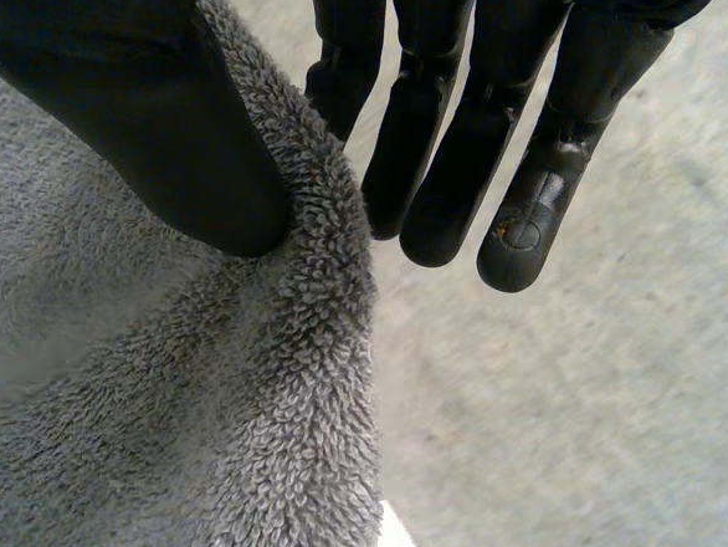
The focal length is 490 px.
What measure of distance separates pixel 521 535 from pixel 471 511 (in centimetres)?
6.9

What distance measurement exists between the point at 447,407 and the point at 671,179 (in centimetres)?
40.0

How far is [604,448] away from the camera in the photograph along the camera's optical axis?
2.013 feet

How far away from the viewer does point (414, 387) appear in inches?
26.98

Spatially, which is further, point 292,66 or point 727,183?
point 292,66

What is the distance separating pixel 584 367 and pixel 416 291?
23.5 cm

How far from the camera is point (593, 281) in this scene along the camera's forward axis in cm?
61.6

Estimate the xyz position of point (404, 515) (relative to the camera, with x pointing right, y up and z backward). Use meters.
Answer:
(0.057, -0.344, -0.691)

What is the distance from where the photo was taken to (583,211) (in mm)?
618

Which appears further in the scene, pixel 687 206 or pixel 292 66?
pixel 292 66

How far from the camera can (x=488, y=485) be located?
0.656 metres

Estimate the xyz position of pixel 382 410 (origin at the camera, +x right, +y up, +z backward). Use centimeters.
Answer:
(2.6, -19.6, -69.9)

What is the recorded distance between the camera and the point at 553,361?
631mm

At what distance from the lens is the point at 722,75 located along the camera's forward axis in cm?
57.4

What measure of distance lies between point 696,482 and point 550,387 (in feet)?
0.641

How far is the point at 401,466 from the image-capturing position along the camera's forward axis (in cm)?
69.1

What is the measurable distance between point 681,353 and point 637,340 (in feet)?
0.163

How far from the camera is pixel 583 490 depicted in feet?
2.038

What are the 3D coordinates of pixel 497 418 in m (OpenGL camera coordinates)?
(0.178, -0.193, -0.652)

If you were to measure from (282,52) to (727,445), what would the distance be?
78.7 centimetres
